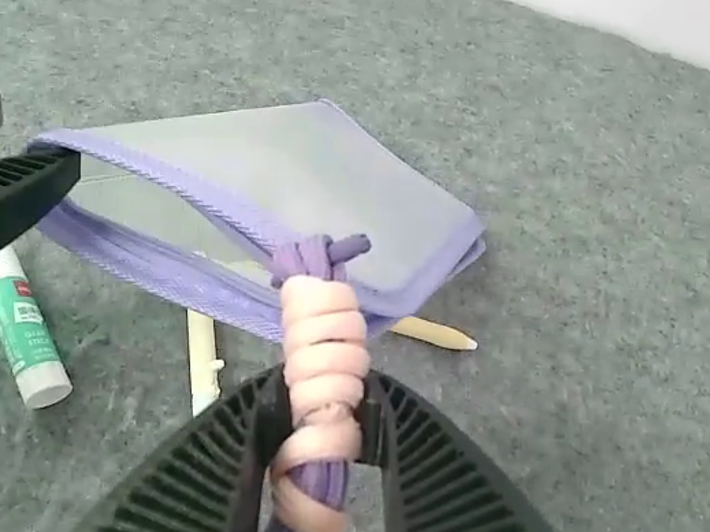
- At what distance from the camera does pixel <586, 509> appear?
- 0.289 m
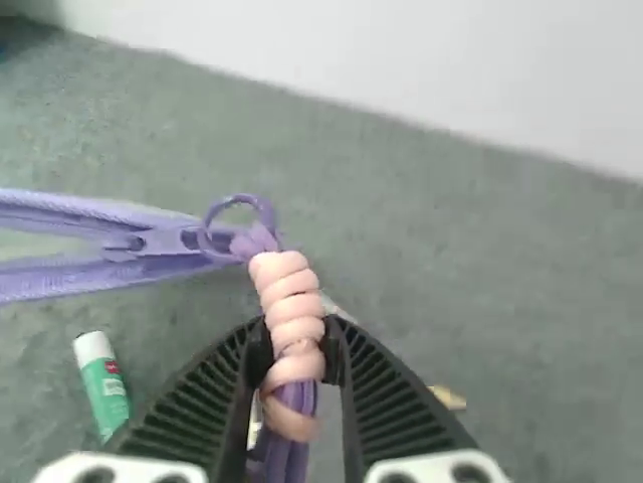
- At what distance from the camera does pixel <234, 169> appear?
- 0.399 m
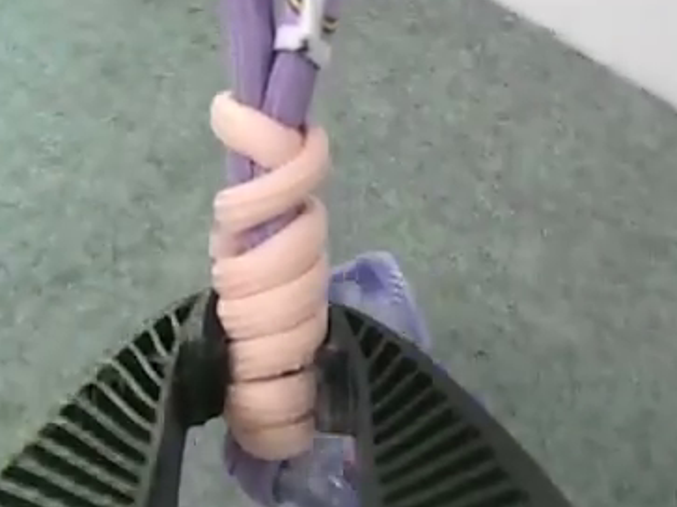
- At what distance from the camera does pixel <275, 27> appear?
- 0.108 m
